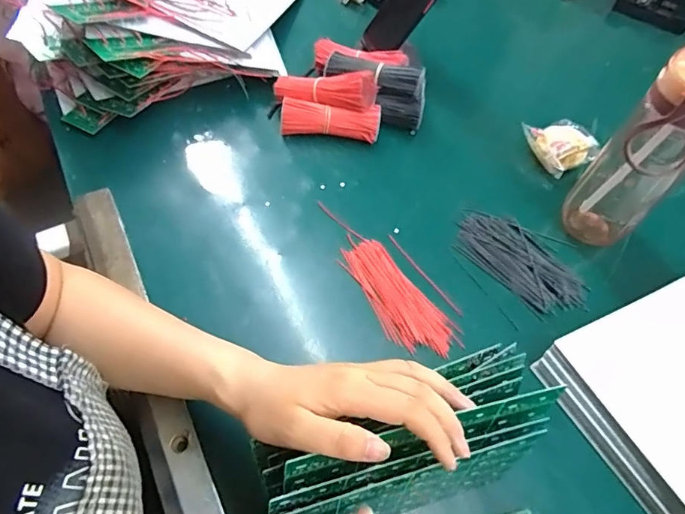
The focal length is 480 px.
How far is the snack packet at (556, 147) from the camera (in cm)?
58.9
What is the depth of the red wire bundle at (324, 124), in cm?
58.9
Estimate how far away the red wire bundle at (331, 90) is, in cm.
57.9
